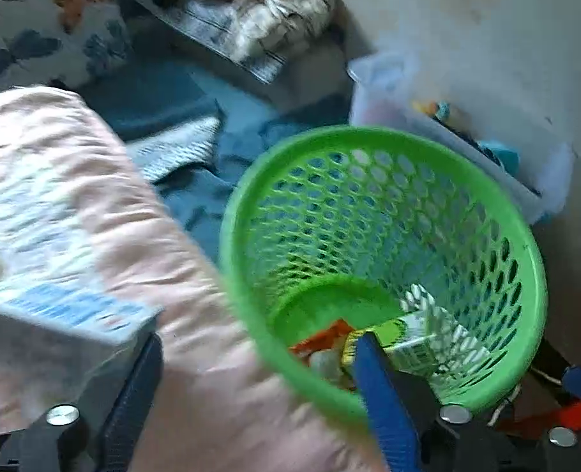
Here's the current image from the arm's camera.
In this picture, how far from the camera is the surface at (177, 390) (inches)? Depth: 9.0 in.
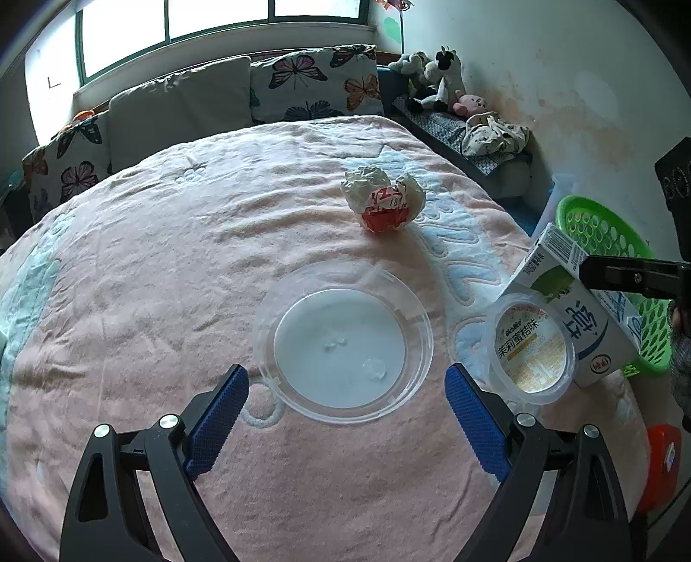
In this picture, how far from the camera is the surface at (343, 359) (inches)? Depth: 5.8 in.
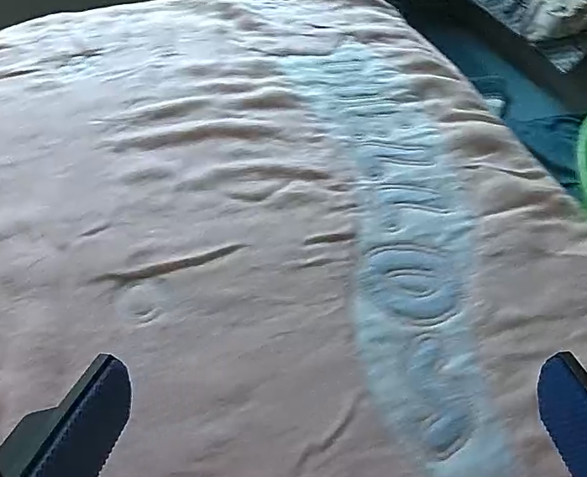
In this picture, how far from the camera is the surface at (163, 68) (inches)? Depth: 16.8 in.
